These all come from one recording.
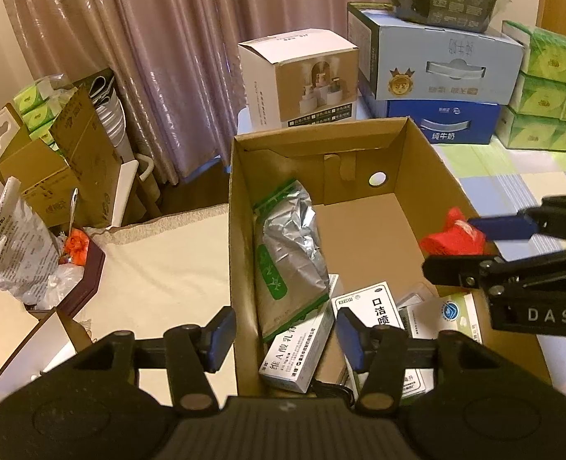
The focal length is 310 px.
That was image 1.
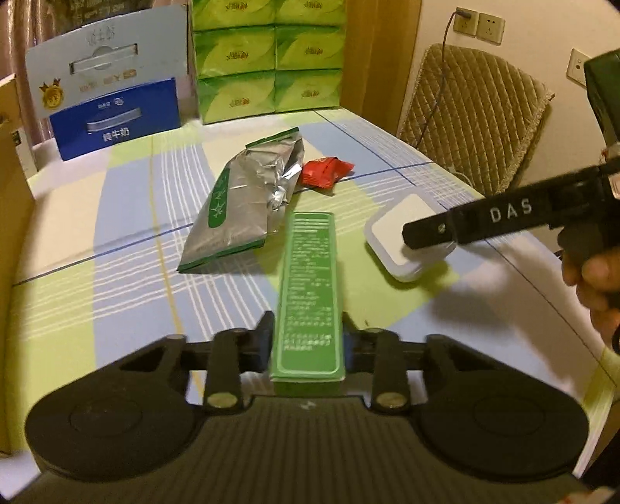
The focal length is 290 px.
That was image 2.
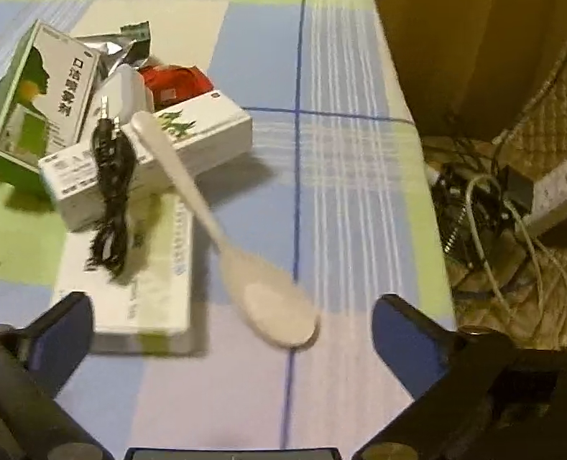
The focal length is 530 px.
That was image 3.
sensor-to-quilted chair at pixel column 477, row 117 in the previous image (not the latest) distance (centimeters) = 65
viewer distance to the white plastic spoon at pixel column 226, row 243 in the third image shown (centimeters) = 30
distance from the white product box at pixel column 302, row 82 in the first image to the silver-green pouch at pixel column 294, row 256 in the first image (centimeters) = 23
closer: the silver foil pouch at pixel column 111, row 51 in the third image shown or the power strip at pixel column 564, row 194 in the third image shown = silver foil pouch
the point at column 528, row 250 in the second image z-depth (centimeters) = 27
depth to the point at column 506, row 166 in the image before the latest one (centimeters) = 61
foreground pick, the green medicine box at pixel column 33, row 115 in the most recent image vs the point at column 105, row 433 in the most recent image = point at column 105, row 433 in the most recent image
